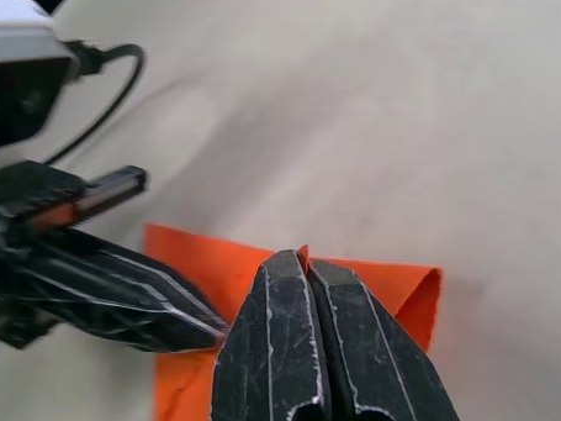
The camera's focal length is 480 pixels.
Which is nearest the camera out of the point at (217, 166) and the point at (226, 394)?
The point at (226, 394)
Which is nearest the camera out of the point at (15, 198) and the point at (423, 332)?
The point at (423, 332)
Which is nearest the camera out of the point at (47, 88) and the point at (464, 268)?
The point at (464, 268)
